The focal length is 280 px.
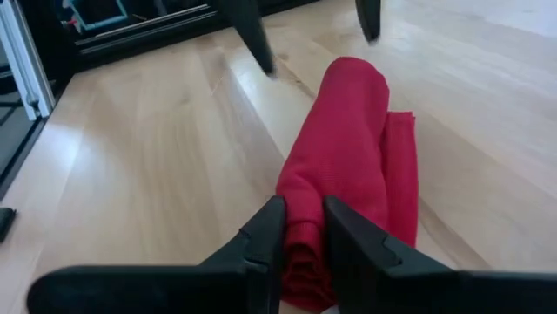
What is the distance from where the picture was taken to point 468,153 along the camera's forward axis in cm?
13.5

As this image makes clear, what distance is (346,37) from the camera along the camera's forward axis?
0.261 metres

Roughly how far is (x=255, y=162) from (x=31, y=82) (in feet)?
0.799

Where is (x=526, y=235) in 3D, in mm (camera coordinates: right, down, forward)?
(92, 29, 104)

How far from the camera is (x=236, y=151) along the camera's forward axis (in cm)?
17.0

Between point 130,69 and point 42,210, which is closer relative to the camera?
point 42,210

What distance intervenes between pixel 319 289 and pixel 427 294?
51 millimetres

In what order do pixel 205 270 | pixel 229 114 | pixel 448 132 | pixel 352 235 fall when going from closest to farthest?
pixel 205 270
pixel 352 235
pixel 448 132
pixel 229 114

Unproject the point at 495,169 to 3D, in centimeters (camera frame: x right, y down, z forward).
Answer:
(9.7, 0.5, 12.6)

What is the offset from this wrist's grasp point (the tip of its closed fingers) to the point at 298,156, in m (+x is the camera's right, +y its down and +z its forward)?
(-0.003, -0.019, 0.007)

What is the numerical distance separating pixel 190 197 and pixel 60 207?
7.8 cm

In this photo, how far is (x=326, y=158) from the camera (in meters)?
0.114

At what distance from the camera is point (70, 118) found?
23.7 centimetres

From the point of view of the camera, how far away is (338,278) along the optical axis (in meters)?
0.086

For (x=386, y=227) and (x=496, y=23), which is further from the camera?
(x=496, y=23)

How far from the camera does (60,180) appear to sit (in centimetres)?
17.6

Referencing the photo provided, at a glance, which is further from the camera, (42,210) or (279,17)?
(279,17)

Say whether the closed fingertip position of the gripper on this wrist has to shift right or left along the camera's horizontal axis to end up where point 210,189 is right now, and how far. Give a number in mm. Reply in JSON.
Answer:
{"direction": "left", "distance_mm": 48}

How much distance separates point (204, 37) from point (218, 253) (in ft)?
1.081

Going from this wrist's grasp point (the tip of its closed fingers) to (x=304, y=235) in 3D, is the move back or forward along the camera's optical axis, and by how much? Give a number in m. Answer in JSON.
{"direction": "back", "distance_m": 0.023}

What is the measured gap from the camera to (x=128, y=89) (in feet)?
0.865

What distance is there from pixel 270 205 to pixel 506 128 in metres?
0.131

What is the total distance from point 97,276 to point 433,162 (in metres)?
0.139

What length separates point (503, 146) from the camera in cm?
13.4

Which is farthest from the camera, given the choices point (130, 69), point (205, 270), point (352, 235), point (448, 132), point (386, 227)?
point (130, 69)

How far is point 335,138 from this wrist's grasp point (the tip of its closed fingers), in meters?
0.033

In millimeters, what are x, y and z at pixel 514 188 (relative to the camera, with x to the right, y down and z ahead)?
(98, 13, 117)
